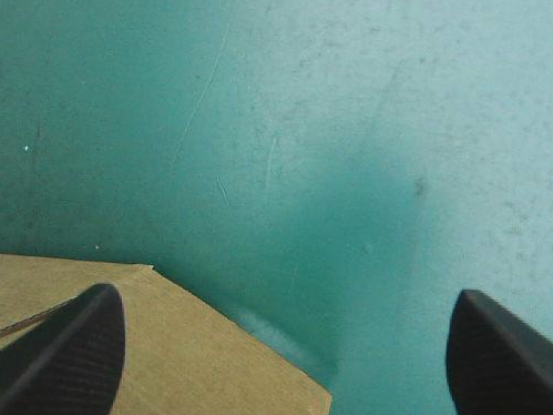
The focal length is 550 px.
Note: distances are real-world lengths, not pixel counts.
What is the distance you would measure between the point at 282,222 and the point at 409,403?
0.341ft

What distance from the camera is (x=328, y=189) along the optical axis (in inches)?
10.28

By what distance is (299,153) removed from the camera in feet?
0.859

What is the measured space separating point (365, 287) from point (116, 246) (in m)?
0.127

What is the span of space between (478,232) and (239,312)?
0.120 m

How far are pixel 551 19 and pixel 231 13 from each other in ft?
0.473

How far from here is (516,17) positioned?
23.9 centimetres

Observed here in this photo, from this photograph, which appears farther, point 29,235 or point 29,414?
point 29,235

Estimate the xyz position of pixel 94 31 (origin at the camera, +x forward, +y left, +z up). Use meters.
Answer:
(0.273, 0.091, 0.088)

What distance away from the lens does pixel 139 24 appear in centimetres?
26.9

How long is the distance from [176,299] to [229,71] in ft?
0.365

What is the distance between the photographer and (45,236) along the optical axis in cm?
28.8

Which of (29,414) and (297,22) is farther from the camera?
(297,22)

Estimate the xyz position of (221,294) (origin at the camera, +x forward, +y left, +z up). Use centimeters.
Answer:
(27.5, 2.8, -4.3)

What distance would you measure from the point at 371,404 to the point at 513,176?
0.412ft

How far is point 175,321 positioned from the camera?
23.8cm

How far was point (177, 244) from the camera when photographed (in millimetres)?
277

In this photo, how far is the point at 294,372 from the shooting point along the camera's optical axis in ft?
0.864

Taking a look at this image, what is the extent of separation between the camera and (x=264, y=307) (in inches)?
10.72

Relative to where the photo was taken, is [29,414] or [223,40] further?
[223,40]

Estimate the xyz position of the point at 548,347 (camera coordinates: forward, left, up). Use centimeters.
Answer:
(9.5, -4.6, -2.4)
